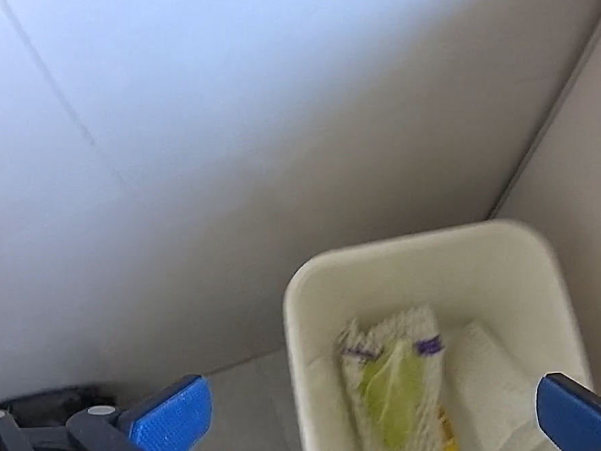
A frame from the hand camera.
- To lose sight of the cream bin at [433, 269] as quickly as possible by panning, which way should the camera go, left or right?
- left
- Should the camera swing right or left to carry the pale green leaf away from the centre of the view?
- left
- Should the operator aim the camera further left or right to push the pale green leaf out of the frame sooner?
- left
